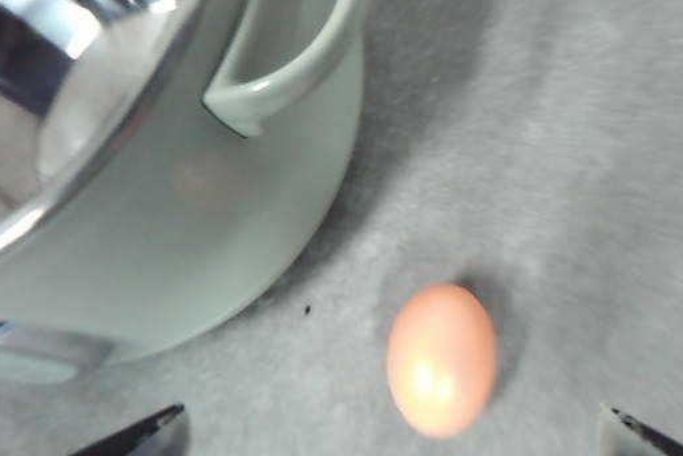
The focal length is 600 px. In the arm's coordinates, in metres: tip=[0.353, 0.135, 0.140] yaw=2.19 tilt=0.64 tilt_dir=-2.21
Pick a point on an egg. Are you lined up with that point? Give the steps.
Egg: pixel (440, 358)
Spot straight below the gripper: (463, 432)
Offset right in the image ≈ -0.007 m
Offset up in the image ≈ 0.027 m
Image right, in the arm's axes = (cos(yaw), sin(yaw)) = (cos(2.19), sin(2.19)) = (-0.580, 0.814)
Image up, in the arm's axes = (-sin(yaw), cos(yaw)) = (-0.814, -0.580)
Move = offset right × image right + offset up × image up = -0.007 × (-0.580, 0.814) + 0.027 × (-0.814, -0.580) = (-0.018, -0.021) m
New position = tip + move = (0.353, 0.135) + (-0.018, -0.021) = (0.335, 0.114) m
Length of the move = √((-0.018)² + (-0.021)²) = 0.028 m
Lined up (within 0.02 m)? 0.028 ≥ 0.02, so no
